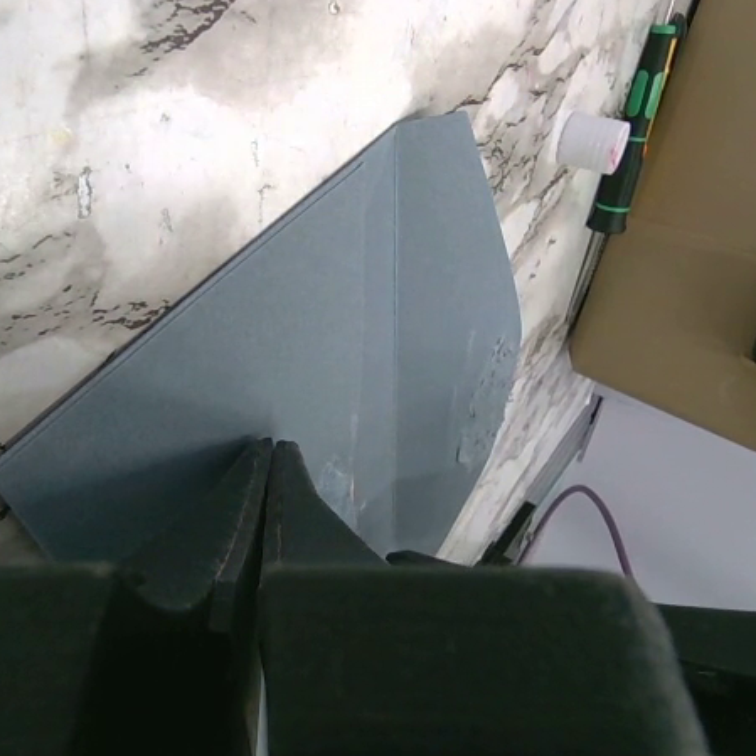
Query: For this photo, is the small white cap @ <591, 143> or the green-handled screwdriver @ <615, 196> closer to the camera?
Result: the small white cap
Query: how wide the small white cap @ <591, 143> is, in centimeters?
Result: approx. 2.4 cm
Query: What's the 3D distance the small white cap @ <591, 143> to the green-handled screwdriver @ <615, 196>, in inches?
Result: approx. 4.0 in
